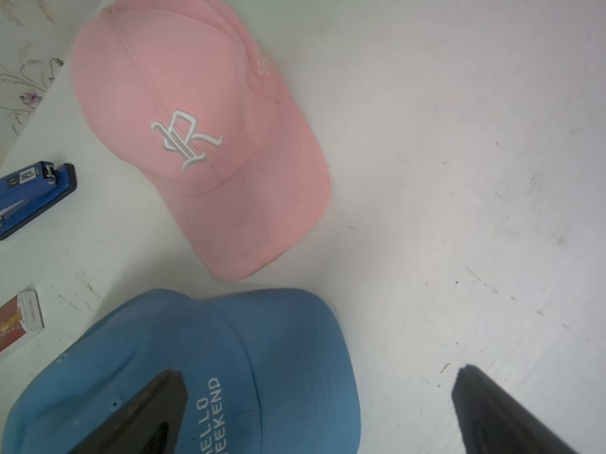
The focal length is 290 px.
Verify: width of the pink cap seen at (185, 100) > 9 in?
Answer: No
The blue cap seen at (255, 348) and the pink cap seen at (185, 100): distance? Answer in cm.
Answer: 18.4 cm
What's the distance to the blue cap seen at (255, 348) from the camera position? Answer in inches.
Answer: 8.7 in
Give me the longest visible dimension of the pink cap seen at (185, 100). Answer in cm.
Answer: 23.2 cm
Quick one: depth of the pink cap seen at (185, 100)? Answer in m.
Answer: 0.212 m
